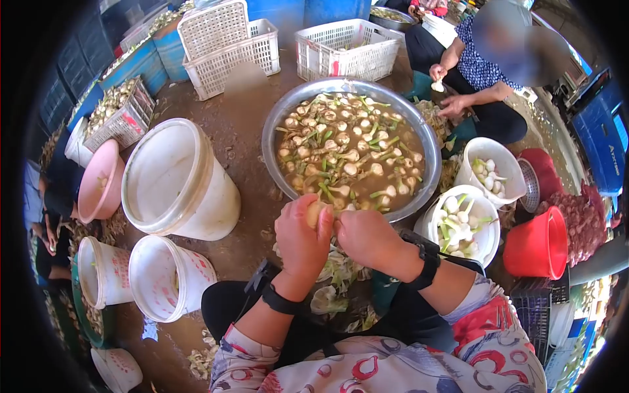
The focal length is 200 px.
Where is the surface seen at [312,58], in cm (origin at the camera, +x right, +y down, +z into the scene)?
(-9.1, -69.2, 82.0)

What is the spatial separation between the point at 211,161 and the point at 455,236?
697 mm

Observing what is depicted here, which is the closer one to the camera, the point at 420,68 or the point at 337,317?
the point at 337,317

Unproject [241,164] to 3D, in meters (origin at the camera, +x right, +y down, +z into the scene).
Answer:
(-0.378, -0.147, 0.781)

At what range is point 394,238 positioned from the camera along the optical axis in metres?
0.249

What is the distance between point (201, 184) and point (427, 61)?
1044mm

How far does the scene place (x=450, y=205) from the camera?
59.2 cm

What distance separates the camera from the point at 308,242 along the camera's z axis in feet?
0.830

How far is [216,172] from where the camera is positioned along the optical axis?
1.625 ft

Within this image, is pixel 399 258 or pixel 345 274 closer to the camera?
pixel 399 258

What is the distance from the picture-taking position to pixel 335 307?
2.017ft

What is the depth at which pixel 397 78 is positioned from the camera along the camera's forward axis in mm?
1072

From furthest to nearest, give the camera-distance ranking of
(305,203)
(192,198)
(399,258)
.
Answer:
(192,198)
(305,203)
(399,258)

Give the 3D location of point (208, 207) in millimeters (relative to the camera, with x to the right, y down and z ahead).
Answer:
(-318, 23, 453)

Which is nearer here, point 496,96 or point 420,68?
point 496,96

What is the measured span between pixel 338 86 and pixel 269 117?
359mm

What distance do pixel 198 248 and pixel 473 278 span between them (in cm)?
85.0

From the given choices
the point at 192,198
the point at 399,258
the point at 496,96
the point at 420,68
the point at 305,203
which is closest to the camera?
the point at 399,258

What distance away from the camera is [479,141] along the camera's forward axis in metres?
0.612

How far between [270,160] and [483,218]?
76.1cm

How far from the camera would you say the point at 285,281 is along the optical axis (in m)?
0.255

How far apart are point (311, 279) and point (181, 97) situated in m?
1.420

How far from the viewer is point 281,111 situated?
0.723 meters
